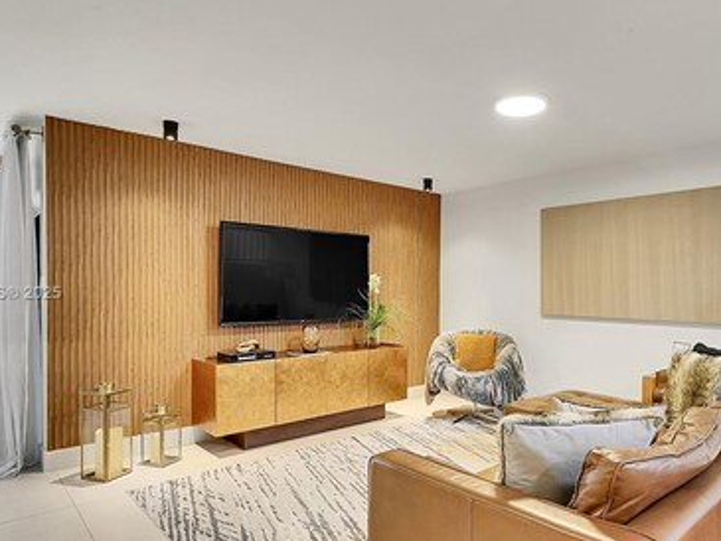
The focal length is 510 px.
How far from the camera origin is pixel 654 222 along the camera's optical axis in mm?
3904

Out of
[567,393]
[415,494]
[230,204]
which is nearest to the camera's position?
[415,494]

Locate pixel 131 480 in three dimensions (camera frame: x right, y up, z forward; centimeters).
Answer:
(-147, -140, 359)

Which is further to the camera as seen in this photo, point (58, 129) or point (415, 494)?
point (58, 129)

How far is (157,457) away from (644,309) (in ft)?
13.2

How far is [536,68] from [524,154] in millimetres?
1713

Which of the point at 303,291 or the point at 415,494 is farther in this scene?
the point at 303,291

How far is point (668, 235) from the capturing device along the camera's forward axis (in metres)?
3.81

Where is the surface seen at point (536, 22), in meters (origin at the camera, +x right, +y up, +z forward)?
(0.77, 1.06, 2.13)

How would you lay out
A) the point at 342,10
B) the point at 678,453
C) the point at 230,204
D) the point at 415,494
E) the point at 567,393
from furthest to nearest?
1. the point at 230,204
2. the point at 567,393
3. the point at 342,10
4. the point at 415,494
5. the point at 678,453

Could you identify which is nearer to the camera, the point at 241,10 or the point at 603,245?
the point at 241,10

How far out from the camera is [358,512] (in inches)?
114

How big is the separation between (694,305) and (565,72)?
2.28 m

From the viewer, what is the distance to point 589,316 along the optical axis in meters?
4.39

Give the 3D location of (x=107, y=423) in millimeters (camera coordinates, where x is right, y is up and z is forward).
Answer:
(-1624, -1028, 3639)

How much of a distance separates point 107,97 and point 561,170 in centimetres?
365

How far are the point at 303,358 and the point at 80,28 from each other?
2728 millimetres

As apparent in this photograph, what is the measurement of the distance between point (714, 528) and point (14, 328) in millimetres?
4215

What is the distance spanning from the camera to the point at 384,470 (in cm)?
177

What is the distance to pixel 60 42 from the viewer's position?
2.67 m

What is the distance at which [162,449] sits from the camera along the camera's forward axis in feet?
12.7

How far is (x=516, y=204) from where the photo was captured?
5.18 meters

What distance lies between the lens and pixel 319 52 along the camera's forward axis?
2560mm
